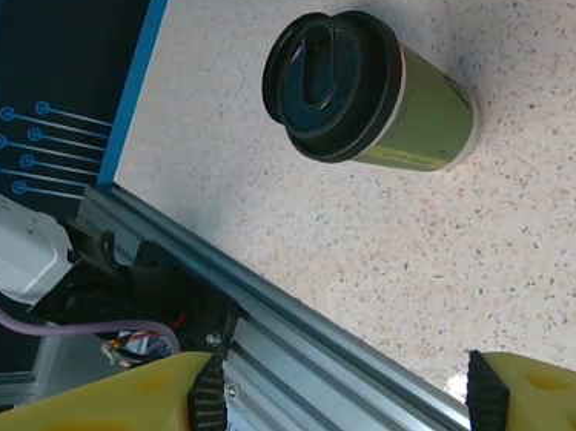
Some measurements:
[request] i need the depth for the black lid near x=331, y=80
In cm, please.
[reply] 33.0cm
[request] how far left or right do the fingers have to go to be in line with the black lid near x=331, y=80
In cm, please.
[reply] 0.5cm left
